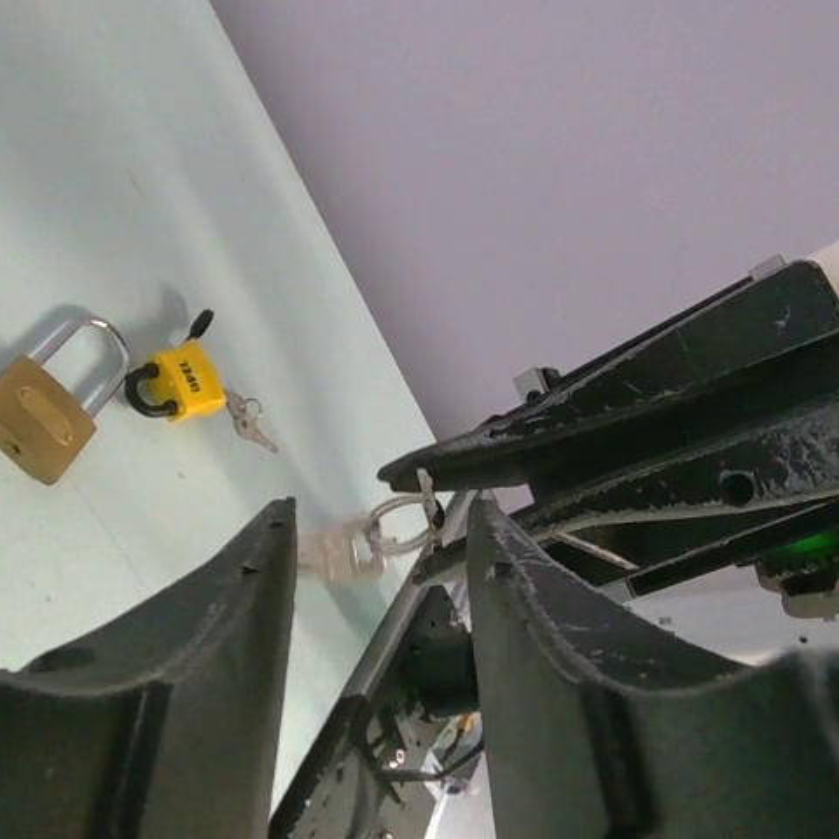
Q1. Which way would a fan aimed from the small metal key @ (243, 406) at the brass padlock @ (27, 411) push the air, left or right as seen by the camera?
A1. left

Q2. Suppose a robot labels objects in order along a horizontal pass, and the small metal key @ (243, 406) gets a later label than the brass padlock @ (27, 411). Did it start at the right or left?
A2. left

